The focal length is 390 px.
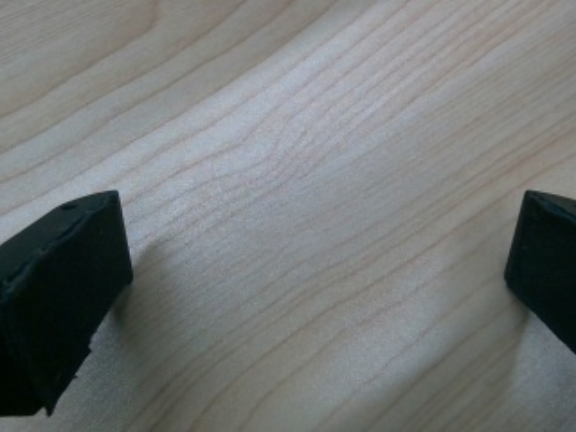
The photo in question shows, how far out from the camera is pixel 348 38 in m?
0.12

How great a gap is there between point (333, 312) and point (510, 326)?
4.2cm

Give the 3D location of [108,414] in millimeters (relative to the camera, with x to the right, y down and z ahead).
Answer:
(-39, 43, 84)

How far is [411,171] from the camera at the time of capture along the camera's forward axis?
4.21 inches

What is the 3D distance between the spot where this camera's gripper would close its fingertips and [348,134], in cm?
2.6

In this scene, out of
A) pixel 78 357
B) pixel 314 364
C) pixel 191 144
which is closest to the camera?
pixel 78 357

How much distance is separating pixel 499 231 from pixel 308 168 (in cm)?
5.2

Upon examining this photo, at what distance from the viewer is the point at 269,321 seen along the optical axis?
92 mm

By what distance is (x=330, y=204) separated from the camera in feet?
0.34

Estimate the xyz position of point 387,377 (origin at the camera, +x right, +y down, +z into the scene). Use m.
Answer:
(0.022, 0.036, 0.087)

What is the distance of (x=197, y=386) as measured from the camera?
0.09 meters

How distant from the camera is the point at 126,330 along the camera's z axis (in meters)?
0.09

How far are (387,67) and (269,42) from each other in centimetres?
3.8

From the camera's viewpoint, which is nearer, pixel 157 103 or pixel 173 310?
pixel 173 310

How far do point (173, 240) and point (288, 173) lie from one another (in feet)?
0.11

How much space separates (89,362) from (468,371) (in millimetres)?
86

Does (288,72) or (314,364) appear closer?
(314,364)

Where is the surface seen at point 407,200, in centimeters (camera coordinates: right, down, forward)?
(3.2, -0.4, 10.4)

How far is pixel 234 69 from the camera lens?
0.394ft

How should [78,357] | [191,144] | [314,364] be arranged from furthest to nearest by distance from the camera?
1. [191,144]
2. [314,364]
3. [78,357]

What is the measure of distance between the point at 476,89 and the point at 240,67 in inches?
2.85

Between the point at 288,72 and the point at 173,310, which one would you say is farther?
the point at 288,72

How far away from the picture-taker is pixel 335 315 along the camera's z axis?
0.09 metres

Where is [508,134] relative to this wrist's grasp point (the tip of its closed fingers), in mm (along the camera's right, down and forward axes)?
(53, -26, 0)

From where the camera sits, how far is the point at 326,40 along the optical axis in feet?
0.41

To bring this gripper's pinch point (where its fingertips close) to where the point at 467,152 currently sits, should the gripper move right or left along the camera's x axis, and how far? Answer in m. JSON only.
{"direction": "right", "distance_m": 0.040}

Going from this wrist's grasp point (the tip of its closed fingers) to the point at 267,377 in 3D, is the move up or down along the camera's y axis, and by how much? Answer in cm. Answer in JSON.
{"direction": "down", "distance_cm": 3.4}
